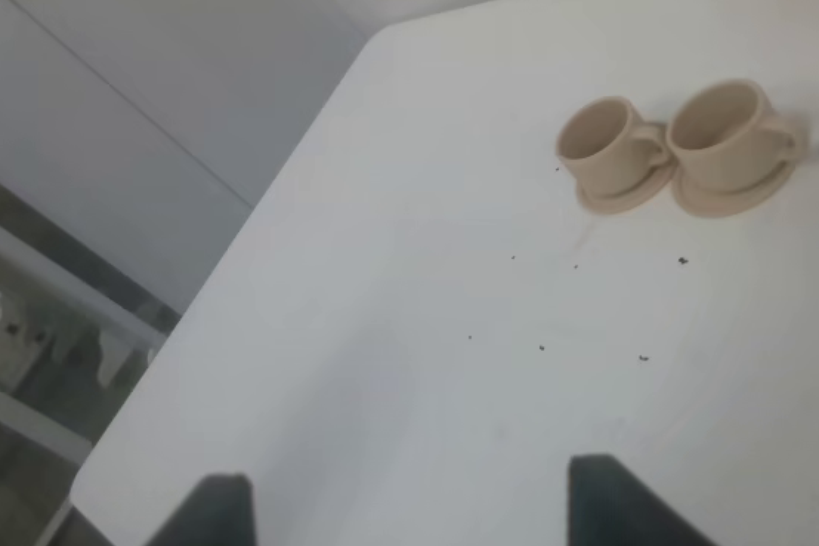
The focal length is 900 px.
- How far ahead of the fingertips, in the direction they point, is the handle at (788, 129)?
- About 0.371 meters.
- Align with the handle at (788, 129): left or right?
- Right.
